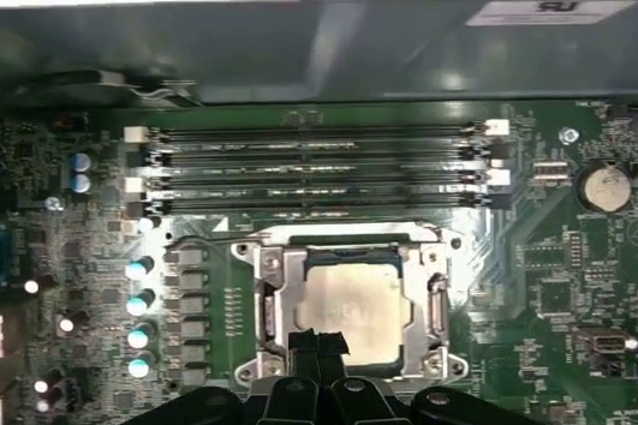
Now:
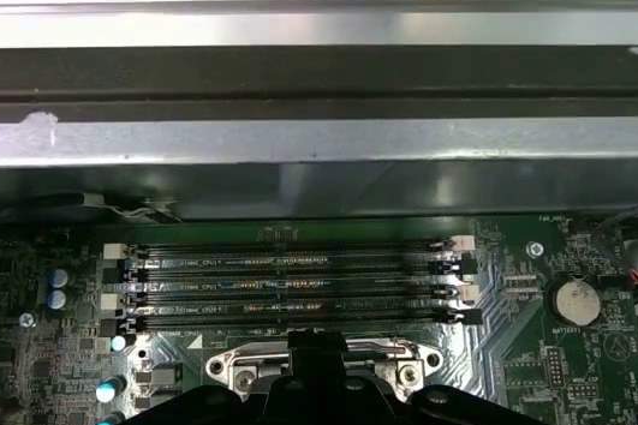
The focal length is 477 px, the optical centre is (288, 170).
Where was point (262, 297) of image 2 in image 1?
[287, 181]
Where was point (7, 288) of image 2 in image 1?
[30, 173]
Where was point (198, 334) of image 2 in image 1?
[223, 217]
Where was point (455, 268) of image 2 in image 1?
[486, 153]
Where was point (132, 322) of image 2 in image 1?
[158, 205]
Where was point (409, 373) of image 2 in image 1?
[431, 256]
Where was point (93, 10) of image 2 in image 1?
out of view
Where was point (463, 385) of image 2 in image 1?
[484, 267]
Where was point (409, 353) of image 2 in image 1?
[433, 236]
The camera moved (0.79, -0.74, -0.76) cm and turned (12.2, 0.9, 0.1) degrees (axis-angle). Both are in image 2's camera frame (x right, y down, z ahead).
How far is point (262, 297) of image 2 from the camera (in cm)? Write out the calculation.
Same point in image 1: (287, 181)
Lens distortion: small
Without the rotation = (287, 181) rotated by (-12.2, -0.9, -0.1) degrees = (279, 285)
Shift in x = 279 - 262 = 17 px
Pixels from centre = 279 - 288 = -9 px
Depth = (focal length · move right - pixels from centre · move ahead) / shift = (477 · 0.79 - (-9) · (-0.76)) / 17 = (376.83 - 6.84) / 17 = 369.99 / 17 = 21.8 cm
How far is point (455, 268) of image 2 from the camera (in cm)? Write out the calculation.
Same point in image 1: (486, 153)
Lens distortion: small
Without the rotation = (486, 153) rotated by (-12.2, -0.9, -0.1) degrees = (480, 255)
Shift in x = 480 - 455 = 25 px
Pixels from centre = 480 - 288 = 192 px
Depth = (focal length · move right - pixels from centre · move ahead) / shift = (477 · 0.79 - 192 · (-0.76)) / 25 = (376.83 - (-145.92)) / 25 = 522.75 / 25 = 20.9 cm
